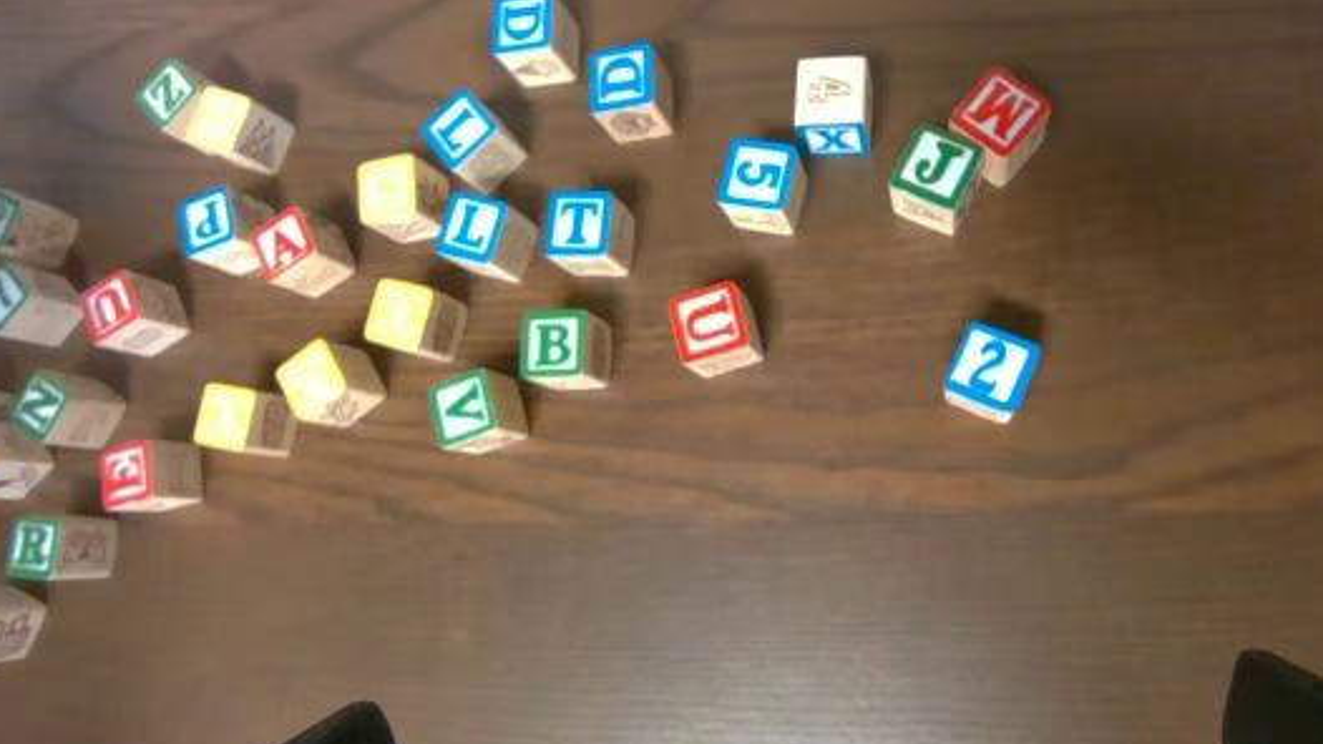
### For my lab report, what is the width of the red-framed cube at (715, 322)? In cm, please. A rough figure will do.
3

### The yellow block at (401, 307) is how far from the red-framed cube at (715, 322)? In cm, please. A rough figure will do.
15

